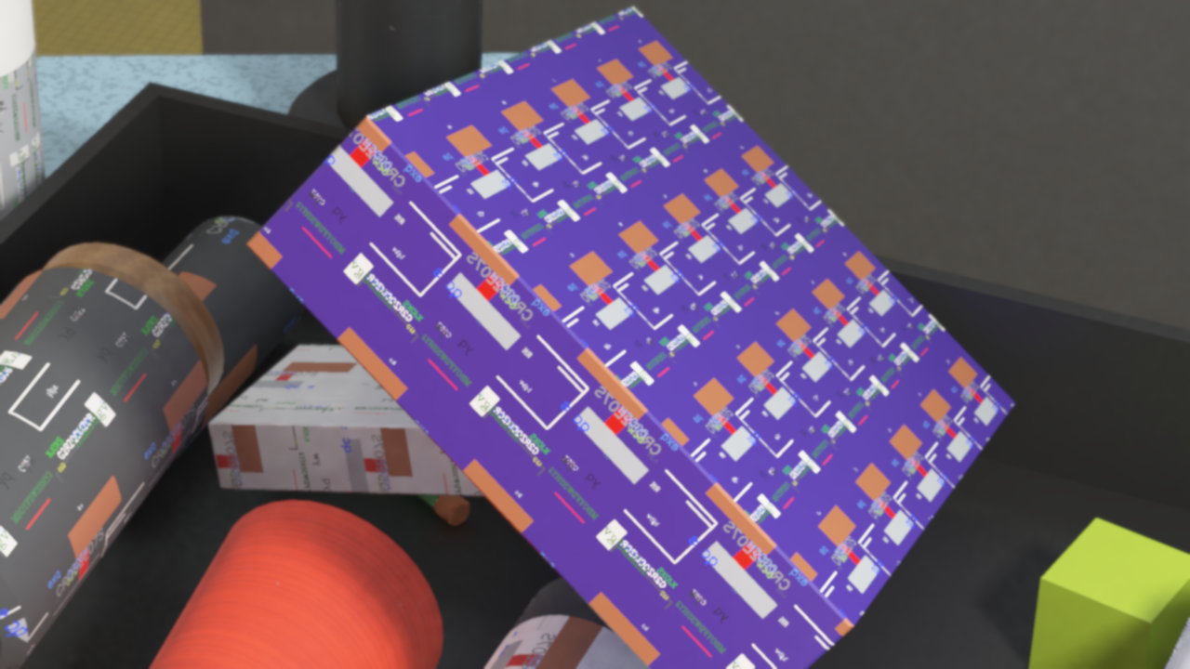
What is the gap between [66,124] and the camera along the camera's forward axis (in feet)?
4.662

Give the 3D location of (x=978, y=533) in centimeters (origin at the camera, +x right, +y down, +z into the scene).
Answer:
(13.9, 7.2, 119.4)

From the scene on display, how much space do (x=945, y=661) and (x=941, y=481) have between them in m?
0.091

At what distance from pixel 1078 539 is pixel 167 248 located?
1.349 ft

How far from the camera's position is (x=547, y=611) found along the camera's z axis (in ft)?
3.481

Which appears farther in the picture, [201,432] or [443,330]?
[201,432]

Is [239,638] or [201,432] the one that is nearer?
[239,638]

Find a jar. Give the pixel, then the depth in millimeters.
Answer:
(88, 417), 1061 millimeters

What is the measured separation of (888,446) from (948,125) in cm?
63.8

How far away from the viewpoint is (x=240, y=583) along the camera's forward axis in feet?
3.411

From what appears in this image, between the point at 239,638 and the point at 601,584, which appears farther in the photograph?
the point at 239,638

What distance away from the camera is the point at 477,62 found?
134.5cm

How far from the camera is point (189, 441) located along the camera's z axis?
3.938ft

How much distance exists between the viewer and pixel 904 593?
1.164 meters

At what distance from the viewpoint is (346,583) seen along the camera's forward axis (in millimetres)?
1043

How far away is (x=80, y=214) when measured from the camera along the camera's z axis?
1258 mm

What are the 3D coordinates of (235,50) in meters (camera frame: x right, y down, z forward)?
(-0.194, -0.153, 1.779)

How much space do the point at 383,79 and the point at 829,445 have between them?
0.374 metres
